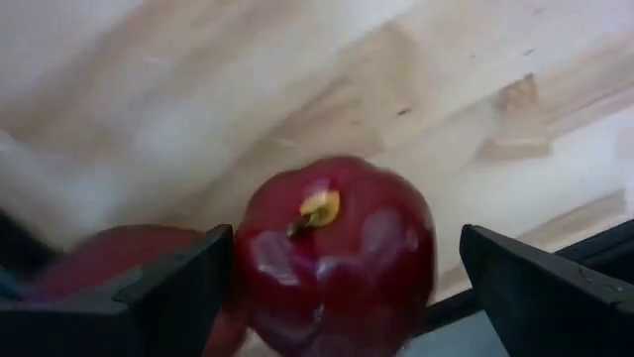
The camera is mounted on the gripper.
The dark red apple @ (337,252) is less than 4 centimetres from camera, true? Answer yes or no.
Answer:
No.
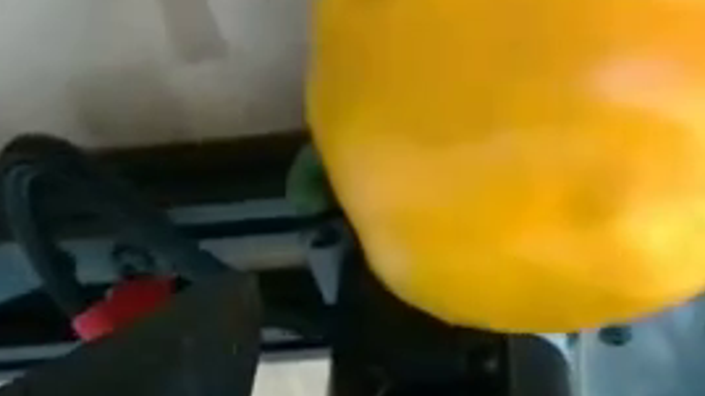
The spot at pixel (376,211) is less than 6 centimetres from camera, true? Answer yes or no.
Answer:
No.
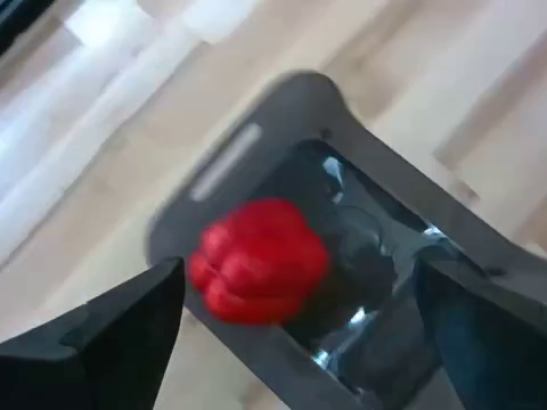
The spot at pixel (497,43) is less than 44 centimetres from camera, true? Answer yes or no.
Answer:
Yes.
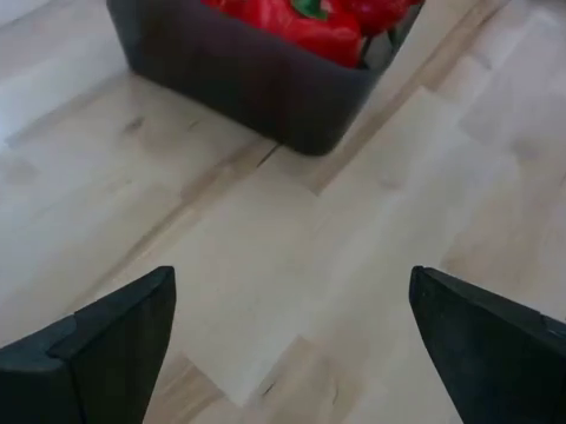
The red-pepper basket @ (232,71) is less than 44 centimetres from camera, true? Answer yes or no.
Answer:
Yes.
